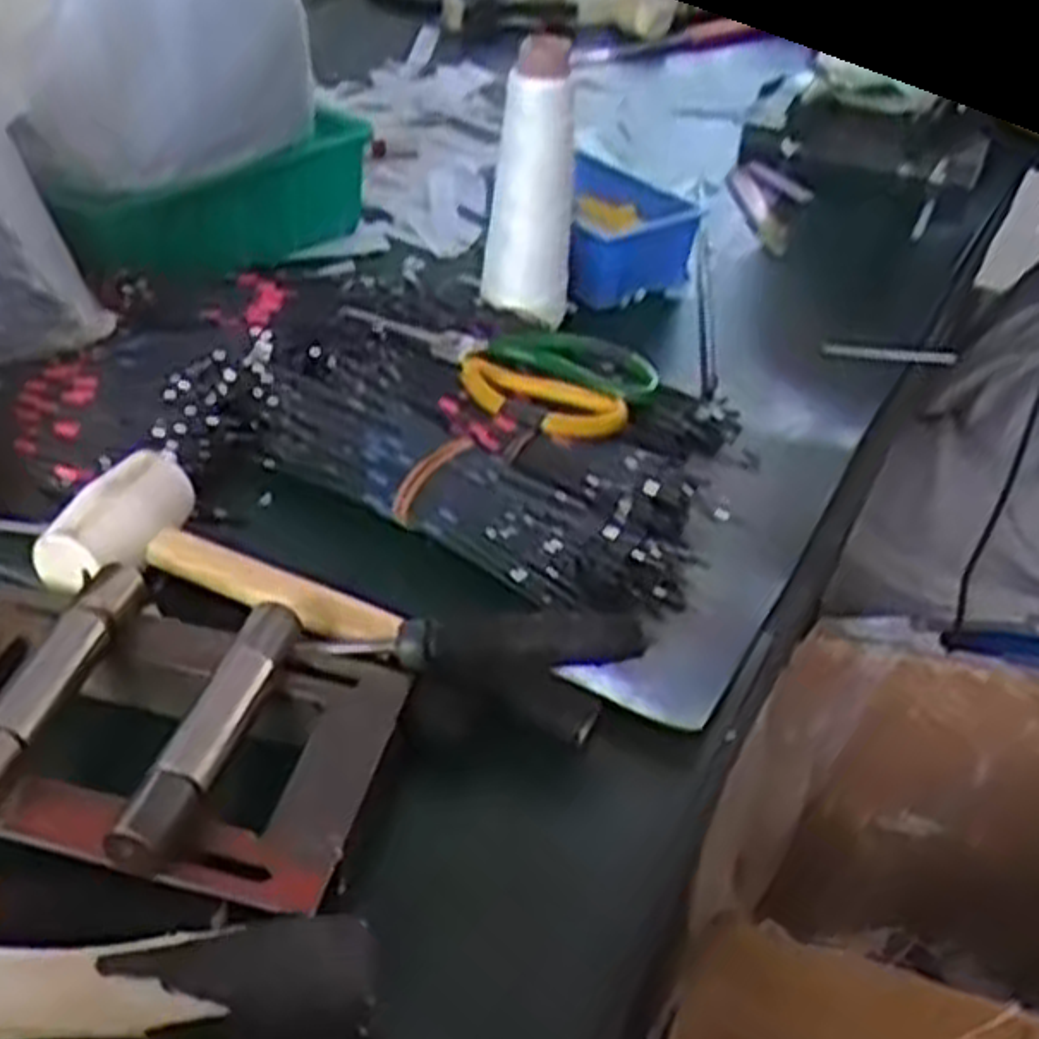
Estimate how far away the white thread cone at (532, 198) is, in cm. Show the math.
Edge pixels: (543, 34), (521, 317)
Physical size ≈ 17.1 cm
Size in pixels = √((543 - 521)² + (317 - 34)²) = 284 px
Focal length ≈ 1290 px
Depth = focal length × physical size / size in pixels = 1290 × 17.1 / 284 = 77.7 cm
